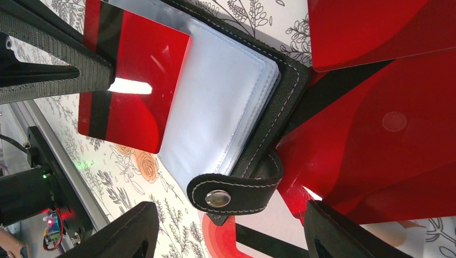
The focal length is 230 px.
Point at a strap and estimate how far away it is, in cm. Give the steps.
Position in the image: (236, 194)
Opposite edges: (193, 206), (282, 175)
Size in pixels = sqrt((282 - 193)^2 + (206 - 175)^2) = 94 px
Physical size ≈ 3.8 cm
Depth = focal length * physical size / size in pixels = 230 * 3.8 / 94 = 9.3 cm
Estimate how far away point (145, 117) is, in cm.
14.3
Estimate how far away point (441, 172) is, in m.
0.07
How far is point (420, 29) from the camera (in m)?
0.07
